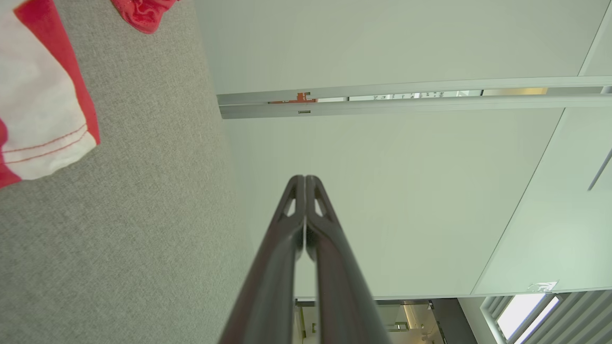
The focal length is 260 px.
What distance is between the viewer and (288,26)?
62.1cm

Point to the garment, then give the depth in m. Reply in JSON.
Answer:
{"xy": [21, 104], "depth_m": 0.114}

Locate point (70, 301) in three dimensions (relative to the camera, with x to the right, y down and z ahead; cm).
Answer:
(-14.2, 7.9, 14.4)

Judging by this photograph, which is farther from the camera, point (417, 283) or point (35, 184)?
point (417, 283)

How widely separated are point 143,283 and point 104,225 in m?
0.066

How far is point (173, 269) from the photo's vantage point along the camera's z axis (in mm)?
247

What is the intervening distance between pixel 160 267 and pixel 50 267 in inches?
3.98

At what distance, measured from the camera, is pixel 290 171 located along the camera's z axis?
2.768 ft

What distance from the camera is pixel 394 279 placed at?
1148 millimetres

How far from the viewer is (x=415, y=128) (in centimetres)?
75.8

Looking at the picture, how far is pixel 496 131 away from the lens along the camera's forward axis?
29.75 inches

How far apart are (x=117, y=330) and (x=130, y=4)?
0.801 ft

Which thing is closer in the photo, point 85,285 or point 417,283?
point 85,285

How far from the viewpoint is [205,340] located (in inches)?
12.19

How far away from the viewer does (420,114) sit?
28.93 inches

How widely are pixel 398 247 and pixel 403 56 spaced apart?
28.11 inches

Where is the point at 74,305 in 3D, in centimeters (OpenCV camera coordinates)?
(-14.2, 8.2, 14.6)

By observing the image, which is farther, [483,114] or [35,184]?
[483,114]
